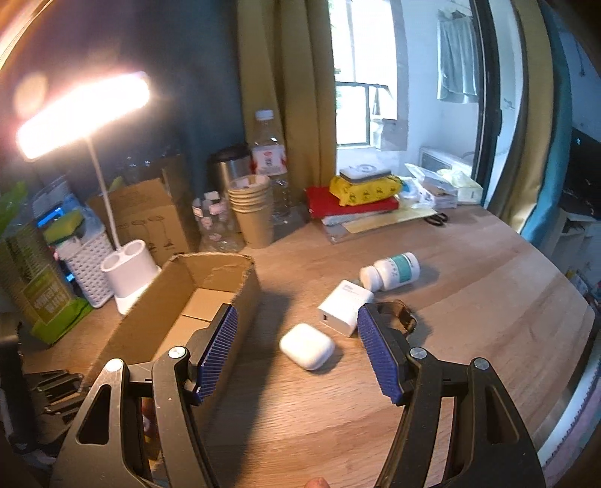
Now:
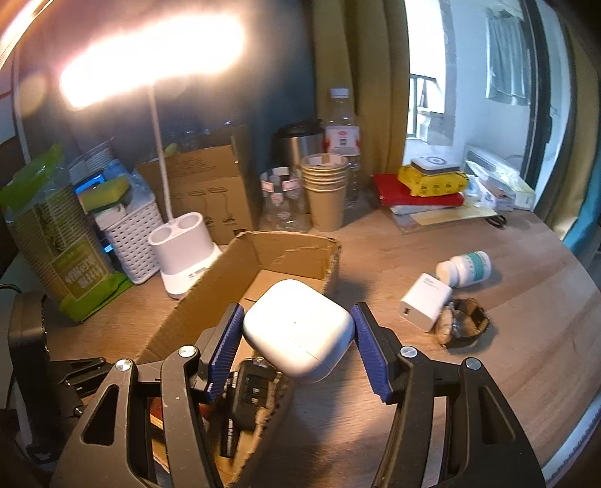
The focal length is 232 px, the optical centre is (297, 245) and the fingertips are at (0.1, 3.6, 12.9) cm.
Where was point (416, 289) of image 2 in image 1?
[334, 296]
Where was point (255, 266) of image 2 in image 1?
[190, 285]
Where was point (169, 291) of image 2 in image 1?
[121, 312]
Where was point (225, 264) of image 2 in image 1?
[161, 284]
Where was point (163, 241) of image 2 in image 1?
[113, 268]
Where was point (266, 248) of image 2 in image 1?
[197, 268]
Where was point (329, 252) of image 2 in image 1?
[245, 268]
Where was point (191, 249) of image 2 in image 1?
[137, 273]
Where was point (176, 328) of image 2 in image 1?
[121, 341]
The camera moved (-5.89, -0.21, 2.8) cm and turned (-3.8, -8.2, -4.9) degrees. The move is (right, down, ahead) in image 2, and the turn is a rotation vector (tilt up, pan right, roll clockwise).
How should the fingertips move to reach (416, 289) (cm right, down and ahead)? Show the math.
Same point in image 1: (334, 296)
Lens distortion: too large to triangulate
Depth by eye ≈ 23.9 cm
Right of the camera ≈ 13.7 cm
Down from the camera ≈ 5.0 cm
Offset = (right, down, depth) - fingertips = (13.7, 5.0, 23.9) - (0.1, 3.6, 12.9) = (13.6, 1.4, 11.0) cm
Between the fingers? no
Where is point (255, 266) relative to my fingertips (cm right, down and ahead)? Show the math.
Same point in image 1: (190, 285)
Lens distortion: too large to triangulate
Depth by eye ≈ 31.2 cm
Right of the camera ≈ -5.8 cm
Down from the camera ≈ 2.8 cm
Offset = (right, down, depth) - fingertips = (-5.8, 2.8, 31.2) - (0.1, 3.6, 12.9) = (-5.9, -0.8, 18.3) cm
Between the fingers? no
